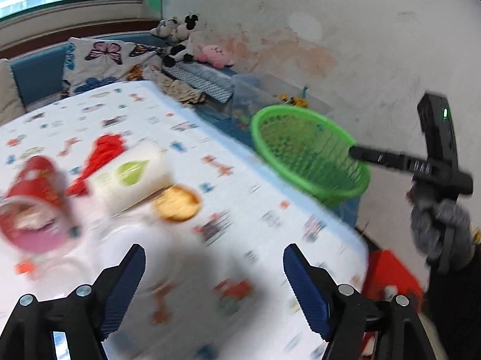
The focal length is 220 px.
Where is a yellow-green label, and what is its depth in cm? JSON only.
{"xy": [129, 173], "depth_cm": 21.4}
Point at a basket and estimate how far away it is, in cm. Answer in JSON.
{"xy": [303, 144], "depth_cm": 53.4}
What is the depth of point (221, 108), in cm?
109.4
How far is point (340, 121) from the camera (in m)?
0.897
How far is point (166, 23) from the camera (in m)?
1.091
